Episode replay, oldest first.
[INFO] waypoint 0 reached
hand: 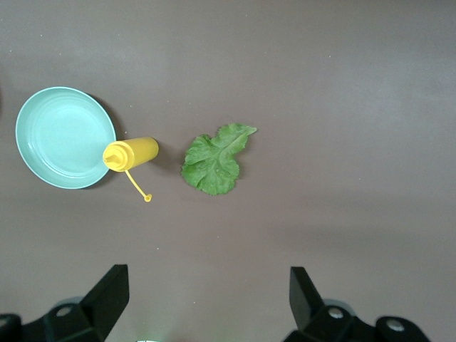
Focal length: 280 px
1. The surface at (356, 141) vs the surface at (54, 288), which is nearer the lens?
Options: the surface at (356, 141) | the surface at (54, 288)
the surface at (356, 141)
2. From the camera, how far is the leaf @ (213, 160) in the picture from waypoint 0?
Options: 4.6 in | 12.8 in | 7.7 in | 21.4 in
21.4 in
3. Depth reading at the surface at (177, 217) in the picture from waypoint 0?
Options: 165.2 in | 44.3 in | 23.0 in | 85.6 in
23.0 in
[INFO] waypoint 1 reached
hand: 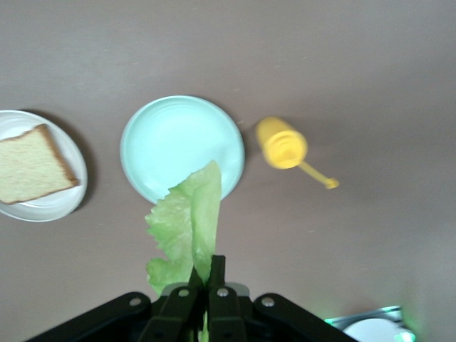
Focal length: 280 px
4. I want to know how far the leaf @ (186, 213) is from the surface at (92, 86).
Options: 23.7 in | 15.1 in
15.1 in
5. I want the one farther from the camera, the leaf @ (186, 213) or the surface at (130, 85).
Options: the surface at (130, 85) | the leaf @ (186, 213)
the surface at (130, 85)
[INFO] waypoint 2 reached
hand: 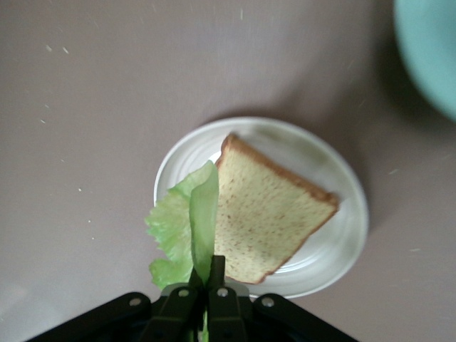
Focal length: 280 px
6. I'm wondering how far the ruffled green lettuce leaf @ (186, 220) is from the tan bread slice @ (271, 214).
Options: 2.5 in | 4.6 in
4.6 in
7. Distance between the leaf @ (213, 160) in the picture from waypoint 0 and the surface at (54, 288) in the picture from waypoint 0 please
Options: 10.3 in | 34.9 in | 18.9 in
18.9 in
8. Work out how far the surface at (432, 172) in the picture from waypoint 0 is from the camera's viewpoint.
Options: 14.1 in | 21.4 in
21.4 in
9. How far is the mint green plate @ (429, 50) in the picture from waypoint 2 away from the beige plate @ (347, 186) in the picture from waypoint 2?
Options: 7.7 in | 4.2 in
4.2 in
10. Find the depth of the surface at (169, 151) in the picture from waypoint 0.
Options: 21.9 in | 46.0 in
21.9 in
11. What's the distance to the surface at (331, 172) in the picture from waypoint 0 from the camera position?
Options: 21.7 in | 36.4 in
21.7 in
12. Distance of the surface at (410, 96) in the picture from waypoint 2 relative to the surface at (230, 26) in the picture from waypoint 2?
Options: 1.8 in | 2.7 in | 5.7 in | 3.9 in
5.7 in
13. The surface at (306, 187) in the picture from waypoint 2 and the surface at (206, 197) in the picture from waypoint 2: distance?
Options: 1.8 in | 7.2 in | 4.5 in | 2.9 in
4.5 in
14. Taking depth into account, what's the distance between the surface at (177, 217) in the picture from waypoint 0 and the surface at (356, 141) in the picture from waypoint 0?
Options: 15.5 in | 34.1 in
15.5 in
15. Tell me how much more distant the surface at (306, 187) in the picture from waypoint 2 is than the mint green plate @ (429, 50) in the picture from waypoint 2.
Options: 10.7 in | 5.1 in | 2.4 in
2.4 in
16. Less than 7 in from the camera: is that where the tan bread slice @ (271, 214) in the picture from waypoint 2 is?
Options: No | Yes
No
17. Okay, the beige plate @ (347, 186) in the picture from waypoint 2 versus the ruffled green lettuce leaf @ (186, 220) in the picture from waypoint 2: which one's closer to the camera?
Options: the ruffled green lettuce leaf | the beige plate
the ruffled green lettuce leaf
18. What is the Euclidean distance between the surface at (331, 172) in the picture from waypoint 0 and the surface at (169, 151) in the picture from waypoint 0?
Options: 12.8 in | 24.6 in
12.8 in
